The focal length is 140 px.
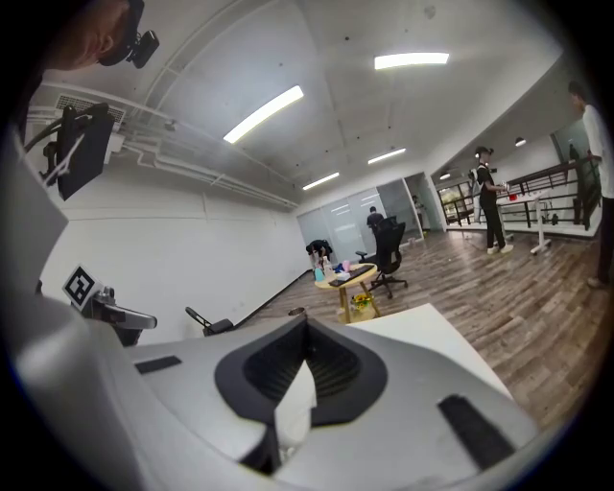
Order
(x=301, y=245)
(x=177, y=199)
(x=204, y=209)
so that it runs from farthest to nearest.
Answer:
(x=301, y=245) > (x=204, y=209) > (x=177, y=199)

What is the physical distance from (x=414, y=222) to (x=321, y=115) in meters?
4.437

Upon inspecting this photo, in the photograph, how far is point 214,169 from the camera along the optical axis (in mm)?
2710

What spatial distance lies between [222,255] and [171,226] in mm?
1071

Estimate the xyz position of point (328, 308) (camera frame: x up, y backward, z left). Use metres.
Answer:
(-1.060, -2.244, -0.373)

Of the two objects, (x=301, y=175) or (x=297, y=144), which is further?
(x=301, y=175)

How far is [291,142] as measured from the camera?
10.996 ft

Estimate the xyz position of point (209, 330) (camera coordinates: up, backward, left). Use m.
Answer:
(-1.073, -1.439, 1.190)

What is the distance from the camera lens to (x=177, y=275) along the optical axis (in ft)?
5.695

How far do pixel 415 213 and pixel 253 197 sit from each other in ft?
17.416

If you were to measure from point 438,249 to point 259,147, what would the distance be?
5.064 m

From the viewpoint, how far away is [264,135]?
2834 millimetres

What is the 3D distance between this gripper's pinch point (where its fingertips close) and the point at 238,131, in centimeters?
235.2

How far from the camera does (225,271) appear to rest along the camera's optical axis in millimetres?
2585

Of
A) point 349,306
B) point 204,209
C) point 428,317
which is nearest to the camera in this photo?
point 428,317

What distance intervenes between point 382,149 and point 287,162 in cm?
355.6

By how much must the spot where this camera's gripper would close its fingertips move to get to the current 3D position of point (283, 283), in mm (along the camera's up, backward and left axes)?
(-1114, -4046, 651)

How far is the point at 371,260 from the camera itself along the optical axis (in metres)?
2.140

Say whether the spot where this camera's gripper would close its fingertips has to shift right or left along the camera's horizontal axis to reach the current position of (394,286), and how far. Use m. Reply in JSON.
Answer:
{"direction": "right", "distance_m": 1.484}

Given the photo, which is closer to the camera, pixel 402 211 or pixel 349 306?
pixel 349 306

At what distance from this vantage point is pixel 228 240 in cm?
286.9

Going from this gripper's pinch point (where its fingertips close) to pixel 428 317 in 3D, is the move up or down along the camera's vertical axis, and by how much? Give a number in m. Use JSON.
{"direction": "down", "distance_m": 0.171}

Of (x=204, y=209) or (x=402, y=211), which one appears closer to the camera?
(x=204, y=209)

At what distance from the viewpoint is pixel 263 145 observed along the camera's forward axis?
10.302 feet

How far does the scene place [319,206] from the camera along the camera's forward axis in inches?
221.45

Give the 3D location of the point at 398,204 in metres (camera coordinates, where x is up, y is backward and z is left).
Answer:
(1.388, -4.528, -3.286)

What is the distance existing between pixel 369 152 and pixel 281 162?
329.3cm
